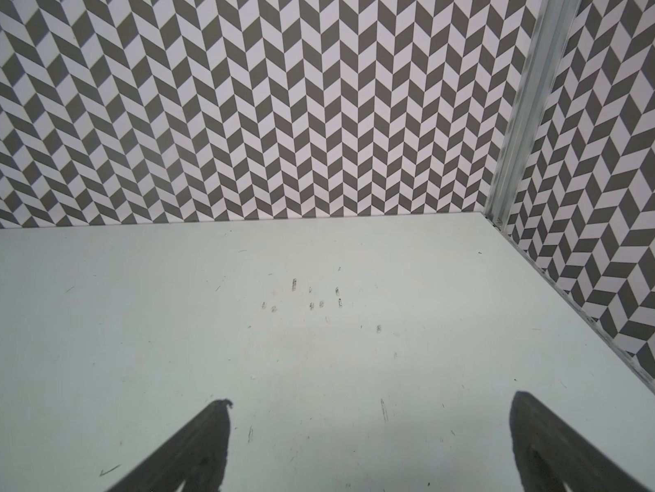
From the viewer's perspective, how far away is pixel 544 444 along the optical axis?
66mm

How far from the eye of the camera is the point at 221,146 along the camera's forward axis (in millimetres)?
448

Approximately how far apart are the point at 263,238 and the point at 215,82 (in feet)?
0.682

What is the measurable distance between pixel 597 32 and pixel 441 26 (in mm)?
180

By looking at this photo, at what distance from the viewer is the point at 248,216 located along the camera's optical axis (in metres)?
0.502

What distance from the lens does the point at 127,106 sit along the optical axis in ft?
1.405

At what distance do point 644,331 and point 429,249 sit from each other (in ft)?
0.792

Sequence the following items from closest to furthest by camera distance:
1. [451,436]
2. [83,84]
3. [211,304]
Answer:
[451,436] → [211,304] → [83,84]

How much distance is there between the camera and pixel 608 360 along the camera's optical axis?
0.209m

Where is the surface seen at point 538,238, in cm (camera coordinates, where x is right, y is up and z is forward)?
(33.6, 1.3, 39.6)

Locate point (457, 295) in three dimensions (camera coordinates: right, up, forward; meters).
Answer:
(0.147, -0.052, 0.288)

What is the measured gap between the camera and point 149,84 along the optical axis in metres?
0.413

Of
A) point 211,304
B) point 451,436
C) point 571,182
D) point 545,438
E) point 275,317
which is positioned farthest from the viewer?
point 571,182

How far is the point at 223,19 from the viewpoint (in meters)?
0.374

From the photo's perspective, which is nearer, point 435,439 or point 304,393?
point 435,439

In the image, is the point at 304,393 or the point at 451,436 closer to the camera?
the point at 451,436

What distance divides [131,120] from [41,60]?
0.099m

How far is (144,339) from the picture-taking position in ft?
0.907

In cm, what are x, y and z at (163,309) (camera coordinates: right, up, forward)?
(-16.9, -6.4, 30.8)

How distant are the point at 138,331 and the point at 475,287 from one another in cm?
35.5

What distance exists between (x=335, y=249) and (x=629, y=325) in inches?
13.82

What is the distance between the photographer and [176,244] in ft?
1.360

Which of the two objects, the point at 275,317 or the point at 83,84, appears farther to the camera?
the point at 83,84
